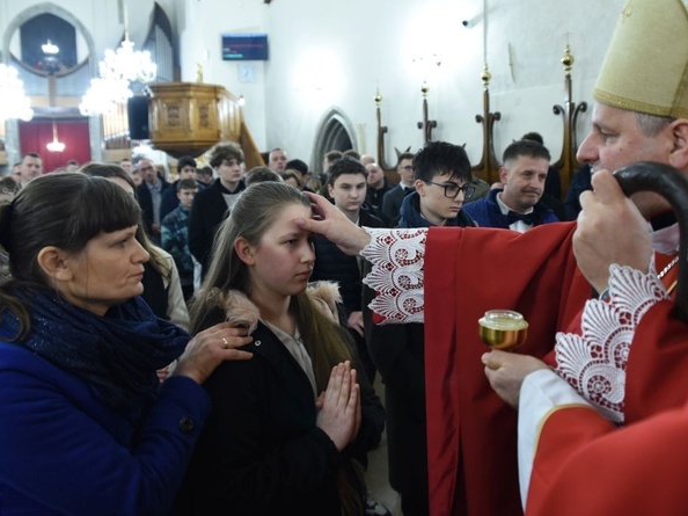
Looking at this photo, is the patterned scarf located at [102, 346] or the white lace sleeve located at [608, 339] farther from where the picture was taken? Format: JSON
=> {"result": "patterned scarf"}
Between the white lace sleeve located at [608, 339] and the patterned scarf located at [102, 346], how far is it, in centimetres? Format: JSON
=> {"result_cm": 88.7}
